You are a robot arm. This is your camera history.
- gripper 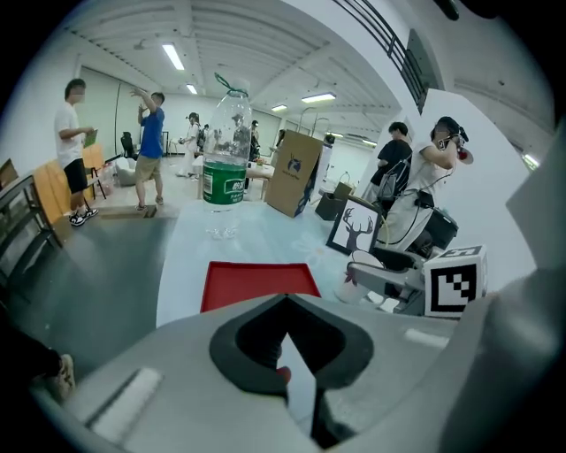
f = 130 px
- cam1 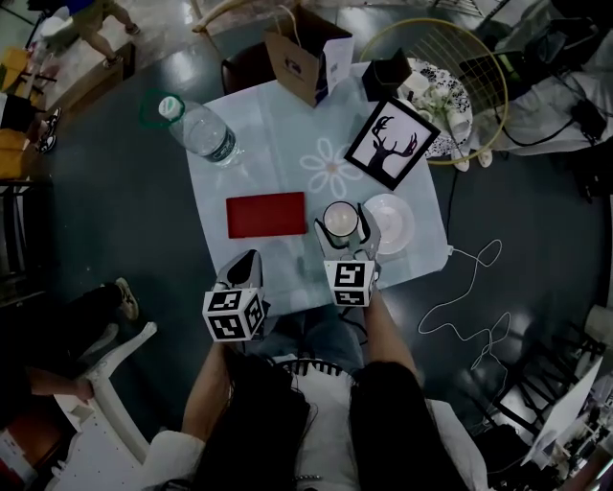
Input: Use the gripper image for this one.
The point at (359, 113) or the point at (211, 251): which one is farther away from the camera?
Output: the point at (359, 113)
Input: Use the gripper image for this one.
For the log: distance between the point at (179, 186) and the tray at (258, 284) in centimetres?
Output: 304.2 cm
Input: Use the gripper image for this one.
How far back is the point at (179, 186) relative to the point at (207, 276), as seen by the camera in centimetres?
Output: 204.5 cm
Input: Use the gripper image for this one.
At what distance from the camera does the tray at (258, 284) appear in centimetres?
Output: 22.5 cm
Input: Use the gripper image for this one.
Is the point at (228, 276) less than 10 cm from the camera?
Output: no
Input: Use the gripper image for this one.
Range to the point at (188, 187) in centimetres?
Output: 230.6 cm
